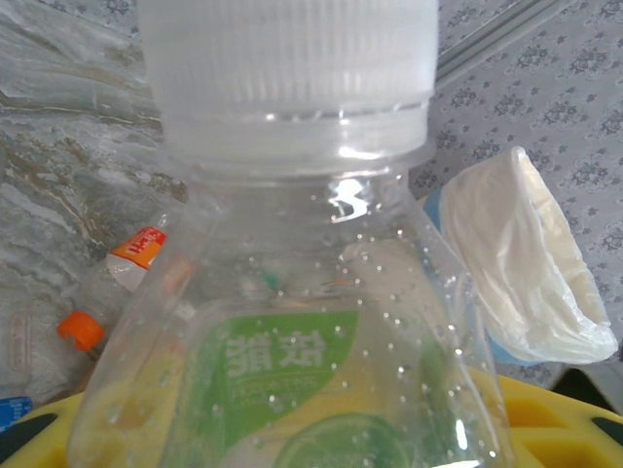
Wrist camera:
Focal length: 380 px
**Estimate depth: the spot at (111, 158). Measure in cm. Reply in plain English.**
From the viewpoint of this photo, the spot at (111, 158) is 40.7 cm away.

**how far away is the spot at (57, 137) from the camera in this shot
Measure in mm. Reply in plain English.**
The spot at (57, 137) has a depth from the camera of 373 mm.

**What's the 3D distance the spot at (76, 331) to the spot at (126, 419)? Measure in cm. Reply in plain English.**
Going straight from the spot at (76, 331) to the spot at (126, 419) covers 28.2 cm.

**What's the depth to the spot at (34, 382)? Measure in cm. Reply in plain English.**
The estimated depth of the spot at (34, 382) from the camera is 29.2 cm.

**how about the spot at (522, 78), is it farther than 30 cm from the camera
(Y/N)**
Y

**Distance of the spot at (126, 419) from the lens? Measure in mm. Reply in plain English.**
From the lens, the spot at (126, 419) is about 63 mm away.

